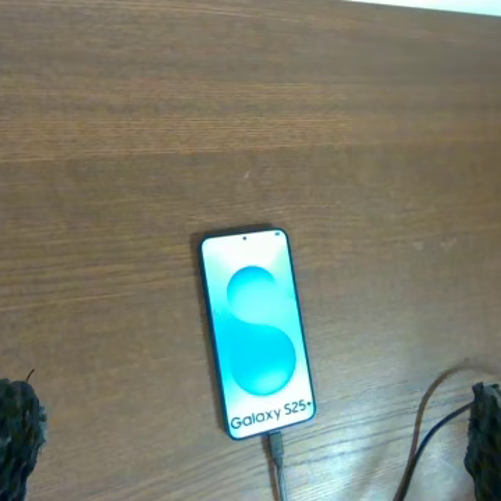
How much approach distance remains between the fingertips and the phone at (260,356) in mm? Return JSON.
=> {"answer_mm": 214}
